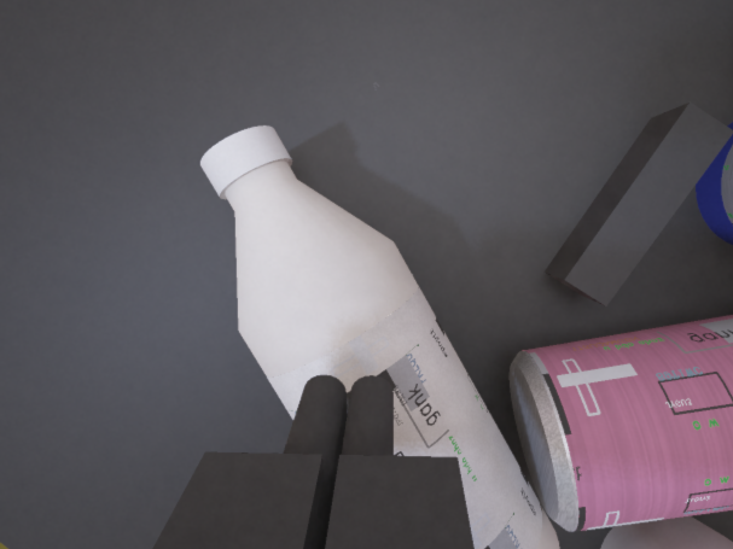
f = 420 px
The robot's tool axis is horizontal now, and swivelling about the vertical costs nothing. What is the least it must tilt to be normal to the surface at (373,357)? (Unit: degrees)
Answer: 68°
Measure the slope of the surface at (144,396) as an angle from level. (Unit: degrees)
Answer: 0°
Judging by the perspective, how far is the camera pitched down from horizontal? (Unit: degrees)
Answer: 80°
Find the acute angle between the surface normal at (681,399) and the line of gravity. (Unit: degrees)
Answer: 38°
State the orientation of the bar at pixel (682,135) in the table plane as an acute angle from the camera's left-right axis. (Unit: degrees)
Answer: 58°
